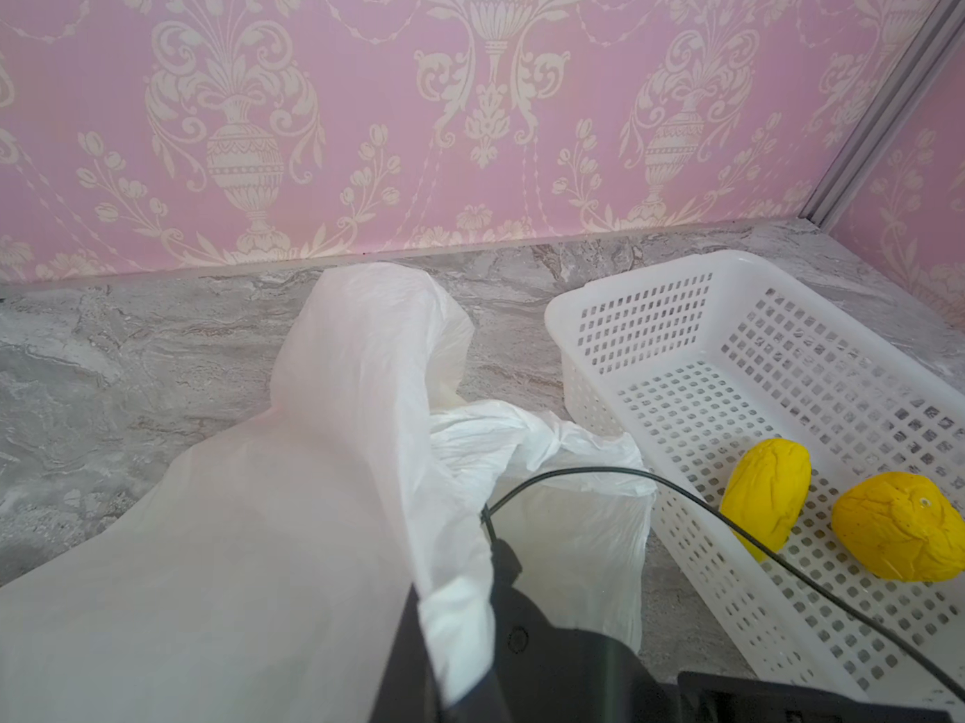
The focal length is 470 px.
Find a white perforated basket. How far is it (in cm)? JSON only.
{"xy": [645, 281], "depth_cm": 43.8}
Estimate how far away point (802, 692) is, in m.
0.143
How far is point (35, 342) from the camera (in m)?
0.472
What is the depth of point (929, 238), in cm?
65.8
